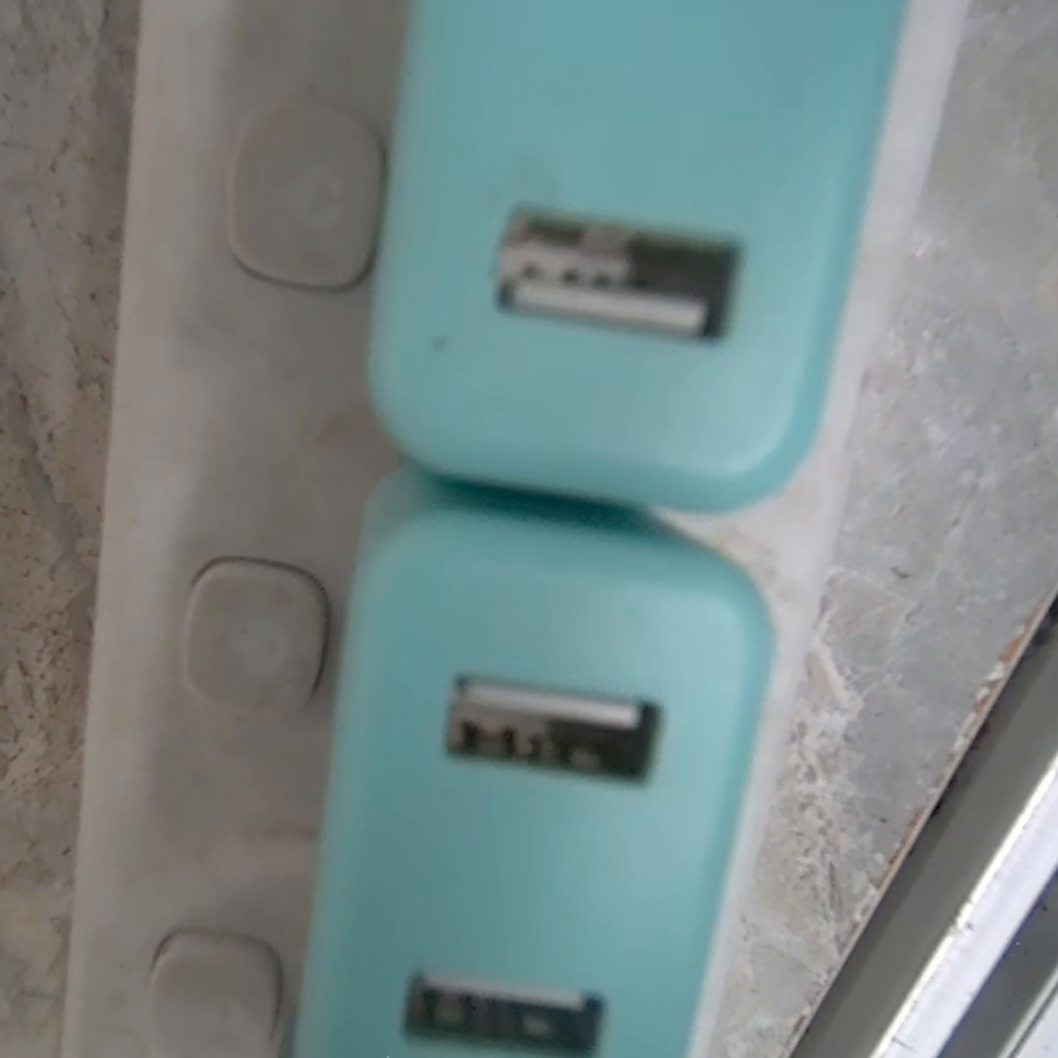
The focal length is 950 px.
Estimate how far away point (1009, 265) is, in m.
0.12
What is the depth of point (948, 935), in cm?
14.0
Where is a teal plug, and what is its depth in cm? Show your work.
Pixel: (560, 647)
Edges: (329, 799), (727, 869)
Size in pixels = √((727 − 329)² + (869 − 799)²) = 404 px
Physical size ≈ 2.5 cm
Depth = focal length × physical size / size in pixels = 950 × 2.5 / 404 = 5.9 cm
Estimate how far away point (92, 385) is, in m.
0.13
